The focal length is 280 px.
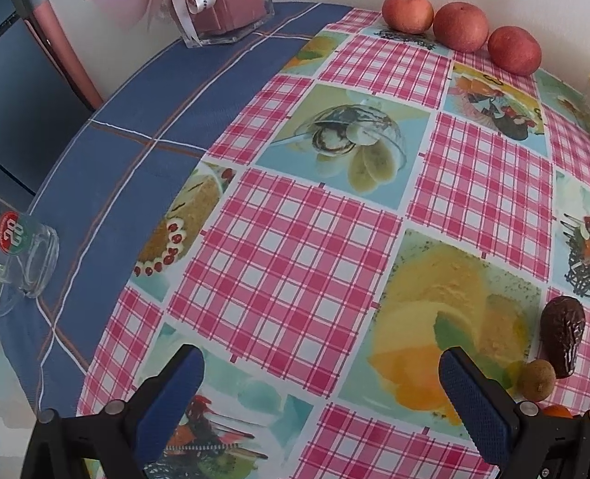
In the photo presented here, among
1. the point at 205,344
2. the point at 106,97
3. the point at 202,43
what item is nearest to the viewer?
the point at 205,344

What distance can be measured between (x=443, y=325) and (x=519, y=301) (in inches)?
2.39

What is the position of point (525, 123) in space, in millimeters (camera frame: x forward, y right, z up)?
(194, 223, 124)

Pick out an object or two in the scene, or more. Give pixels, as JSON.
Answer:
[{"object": "glass mug", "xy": [10, 244]}]

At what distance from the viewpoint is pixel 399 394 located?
0.132 meters

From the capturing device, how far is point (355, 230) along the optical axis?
0.177 metres

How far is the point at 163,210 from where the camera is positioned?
0.691 feet

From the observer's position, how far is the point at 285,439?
0.430 feet

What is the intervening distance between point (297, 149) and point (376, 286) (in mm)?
120

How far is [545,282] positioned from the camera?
13.9 centimetres

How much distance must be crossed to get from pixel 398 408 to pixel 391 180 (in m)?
0.149

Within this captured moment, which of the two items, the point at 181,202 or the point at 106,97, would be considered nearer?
the point at 181,202

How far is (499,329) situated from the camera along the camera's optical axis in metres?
0.135

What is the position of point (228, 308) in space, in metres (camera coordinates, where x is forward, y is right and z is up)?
(0.168, -0.042, -0.042)

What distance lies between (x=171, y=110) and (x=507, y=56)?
402 millimetres

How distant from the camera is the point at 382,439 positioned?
0.122 metres

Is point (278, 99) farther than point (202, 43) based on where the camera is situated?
No

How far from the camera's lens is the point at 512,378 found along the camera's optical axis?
0.393ft
